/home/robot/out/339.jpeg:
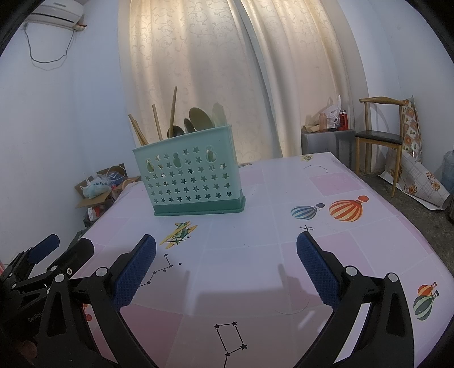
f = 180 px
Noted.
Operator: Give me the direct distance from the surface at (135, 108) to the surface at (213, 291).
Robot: ~1.65 m
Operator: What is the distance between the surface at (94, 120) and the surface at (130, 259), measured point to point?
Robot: ~1.80 m
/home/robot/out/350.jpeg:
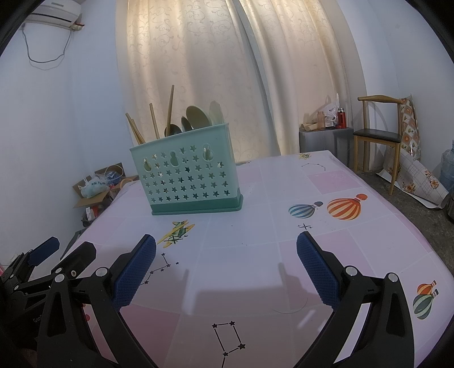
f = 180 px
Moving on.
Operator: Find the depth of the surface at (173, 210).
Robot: ~0.32 m
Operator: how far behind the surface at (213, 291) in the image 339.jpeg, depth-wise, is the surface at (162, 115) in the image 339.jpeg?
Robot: ~1.29 m
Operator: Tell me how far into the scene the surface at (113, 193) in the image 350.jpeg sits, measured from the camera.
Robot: ~1.15 m
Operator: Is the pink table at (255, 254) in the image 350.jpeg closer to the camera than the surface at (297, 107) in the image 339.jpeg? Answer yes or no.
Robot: Yes
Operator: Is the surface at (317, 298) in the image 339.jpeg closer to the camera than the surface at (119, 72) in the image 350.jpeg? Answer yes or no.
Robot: Yes
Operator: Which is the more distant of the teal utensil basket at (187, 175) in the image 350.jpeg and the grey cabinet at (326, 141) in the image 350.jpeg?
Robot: The grey cabinet
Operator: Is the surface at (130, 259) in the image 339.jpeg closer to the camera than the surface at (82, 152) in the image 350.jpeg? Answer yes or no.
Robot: Yes
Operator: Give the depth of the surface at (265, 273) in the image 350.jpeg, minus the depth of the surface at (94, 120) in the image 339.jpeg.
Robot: -1.07 m
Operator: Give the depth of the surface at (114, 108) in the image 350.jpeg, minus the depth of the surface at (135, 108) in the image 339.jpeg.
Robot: -0.19 m
